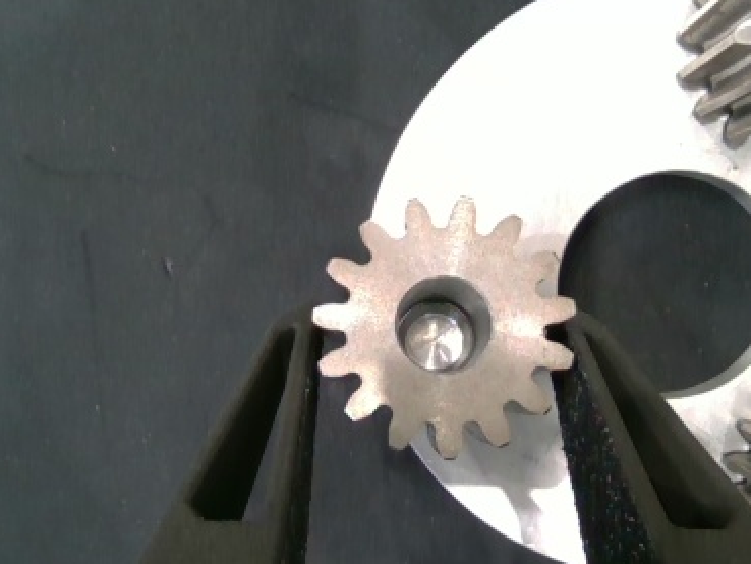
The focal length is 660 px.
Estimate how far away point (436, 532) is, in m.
0.167
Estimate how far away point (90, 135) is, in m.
0.160
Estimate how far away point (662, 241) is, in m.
0.157
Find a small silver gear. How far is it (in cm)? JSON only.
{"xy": [444, 316], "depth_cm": 12.3}
